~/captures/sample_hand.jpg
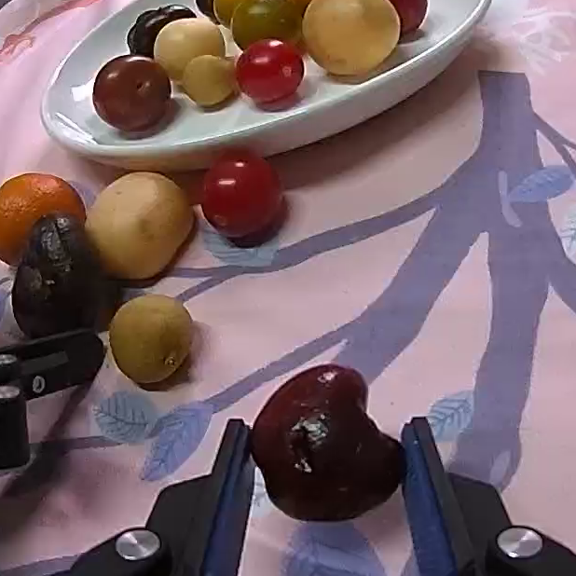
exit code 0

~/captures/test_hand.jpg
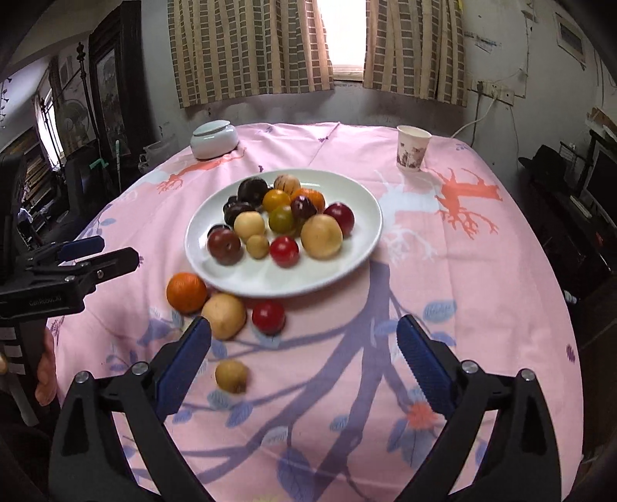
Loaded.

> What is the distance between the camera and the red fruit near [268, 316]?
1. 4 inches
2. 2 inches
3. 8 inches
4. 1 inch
3
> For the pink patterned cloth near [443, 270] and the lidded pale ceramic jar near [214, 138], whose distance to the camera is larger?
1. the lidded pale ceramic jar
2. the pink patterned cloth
1
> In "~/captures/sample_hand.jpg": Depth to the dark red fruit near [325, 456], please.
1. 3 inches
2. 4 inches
2
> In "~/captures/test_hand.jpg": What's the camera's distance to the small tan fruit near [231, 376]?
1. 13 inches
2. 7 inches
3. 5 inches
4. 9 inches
2
